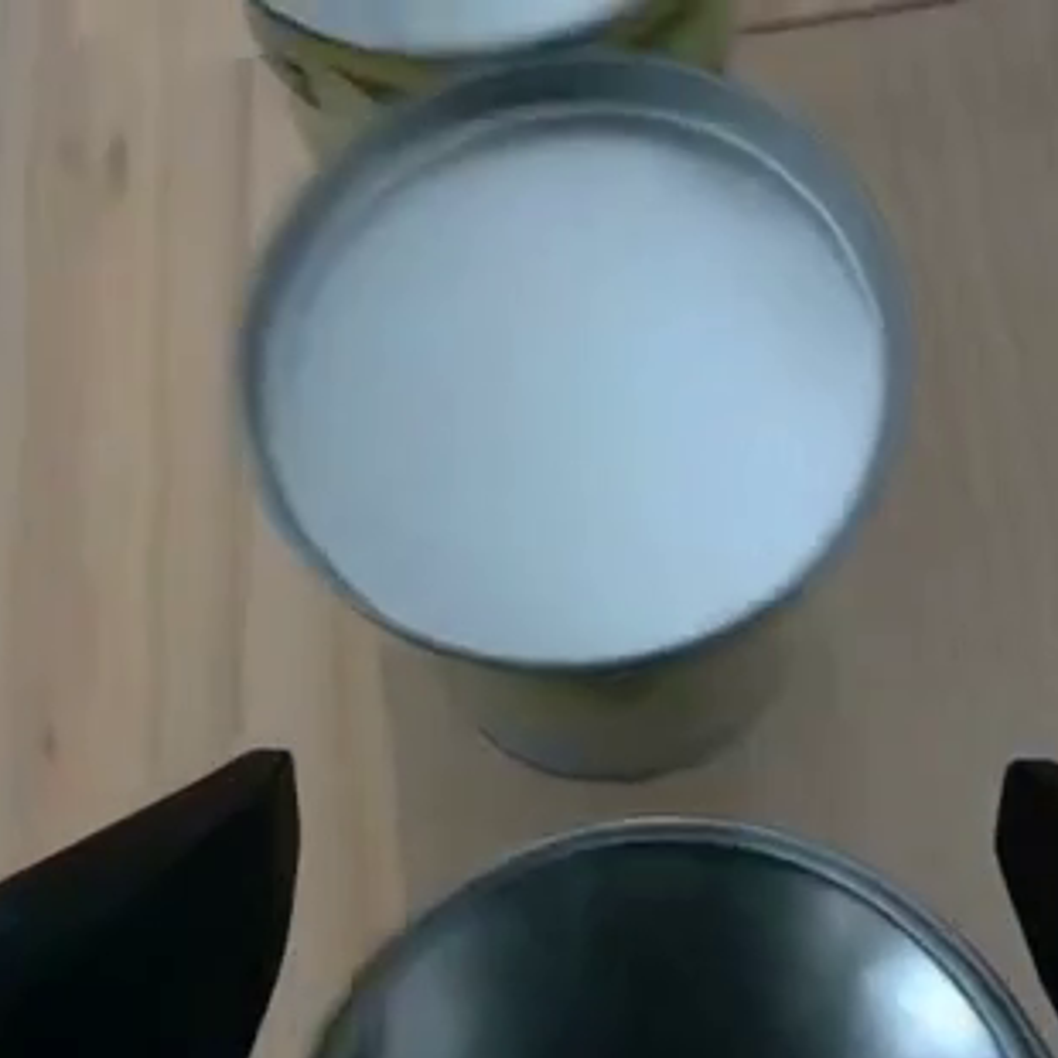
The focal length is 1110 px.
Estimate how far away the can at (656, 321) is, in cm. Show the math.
Actual span ≈ 6.6 cm
Opposite edges: (371, 616), (824, 148)
Span in the image = √((824 - 371)² + (616 - 148)²) = 651 px
Distance = focal length × actual span / span in the image = 1110 × 6.6 / 651 = 11.3 cm
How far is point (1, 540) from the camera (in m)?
0.371
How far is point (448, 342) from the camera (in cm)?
11.6
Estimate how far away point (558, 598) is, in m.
0.105
